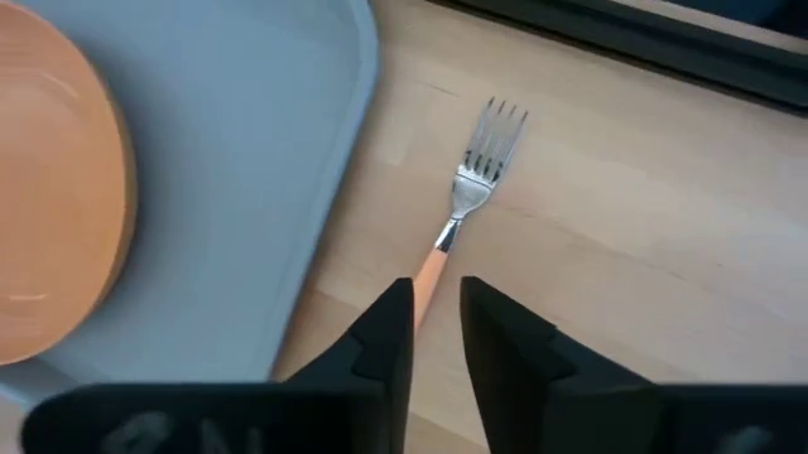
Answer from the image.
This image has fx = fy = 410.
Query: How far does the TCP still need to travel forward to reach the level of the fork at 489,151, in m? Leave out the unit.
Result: 0.14
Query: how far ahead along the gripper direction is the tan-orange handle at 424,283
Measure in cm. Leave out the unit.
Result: 12
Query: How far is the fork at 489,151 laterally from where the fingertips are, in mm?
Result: 39 to the right
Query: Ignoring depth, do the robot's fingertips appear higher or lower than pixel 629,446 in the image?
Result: Higher.
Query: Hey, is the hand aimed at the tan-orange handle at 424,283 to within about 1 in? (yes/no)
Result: No.
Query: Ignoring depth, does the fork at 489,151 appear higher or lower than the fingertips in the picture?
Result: Higher.
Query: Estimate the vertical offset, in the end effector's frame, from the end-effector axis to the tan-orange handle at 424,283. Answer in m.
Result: 0.06 down
